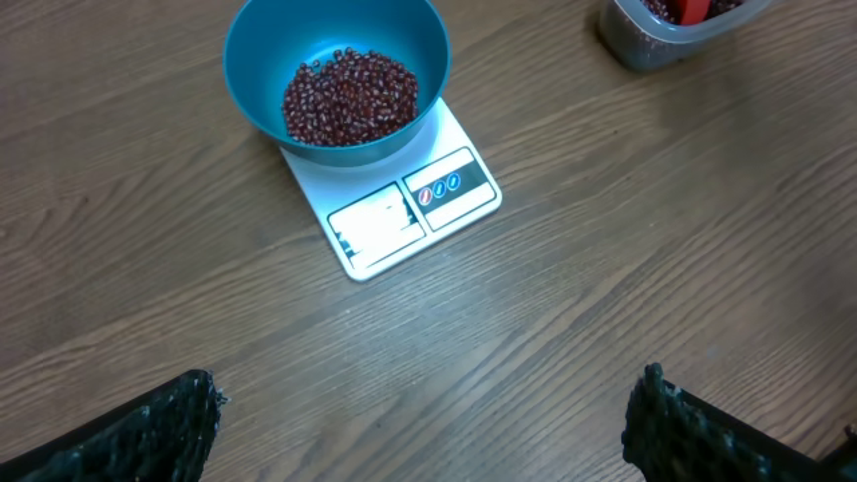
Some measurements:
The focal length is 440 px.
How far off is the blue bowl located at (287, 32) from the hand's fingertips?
14 inches

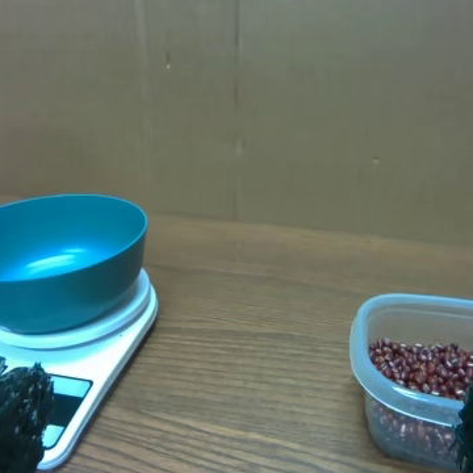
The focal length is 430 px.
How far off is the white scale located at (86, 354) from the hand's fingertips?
11 inches

